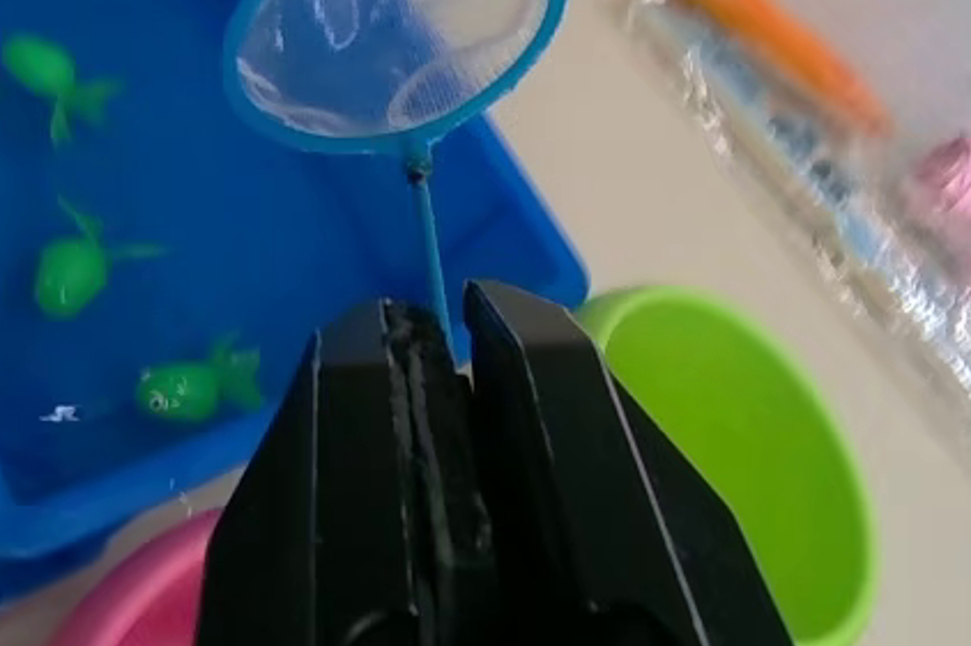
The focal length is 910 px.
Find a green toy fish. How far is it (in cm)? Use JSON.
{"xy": [40, 65], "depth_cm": 27.0}
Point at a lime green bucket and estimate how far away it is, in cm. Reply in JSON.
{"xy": [721, 387], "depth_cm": 28.1}
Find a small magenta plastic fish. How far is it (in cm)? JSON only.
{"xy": [178, 391], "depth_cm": 24.6}
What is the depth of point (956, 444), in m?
0.469
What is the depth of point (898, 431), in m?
0.456
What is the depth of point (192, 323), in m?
0.261
